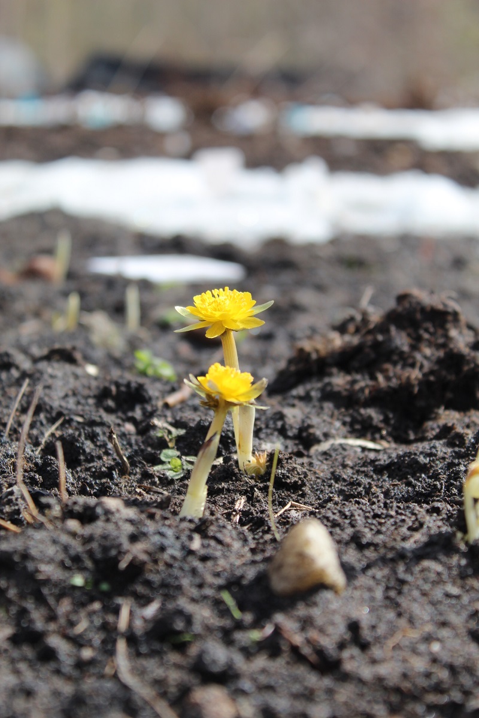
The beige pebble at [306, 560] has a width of 0.02 m.
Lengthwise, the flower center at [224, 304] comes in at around 0.02 m.
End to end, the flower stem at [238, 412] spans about 0.05 m.
